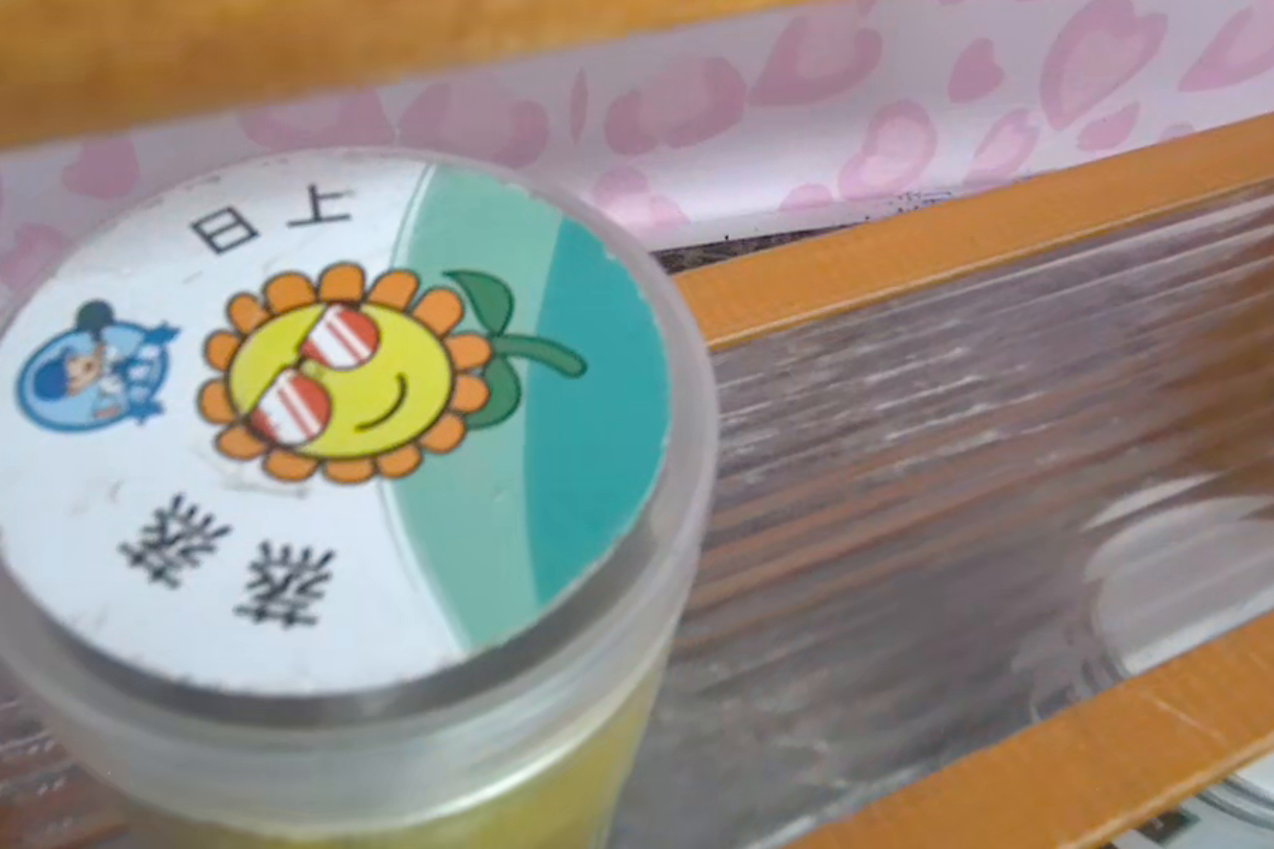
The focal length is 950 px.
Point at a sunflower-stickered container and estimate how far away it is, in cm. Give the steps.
Position in the image: (322, 472)
Opposite edges: (94, 775), (666, 279)
Size in the image = sqrt((666 - 94)^2 + (775 - 279)^2) = 757 px
True size ≈ 7.8 cm
Depth = focal length * true size / size in the image = 950 * 7.8 / 757 = 9.8 cm
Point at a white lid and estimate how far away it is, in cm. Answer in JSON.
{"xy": [1198, 565], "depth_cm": 19.8}
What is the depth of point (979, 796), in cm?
16.3
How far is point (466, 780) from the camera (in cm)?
8.9
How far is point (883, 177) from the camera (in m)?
0.537
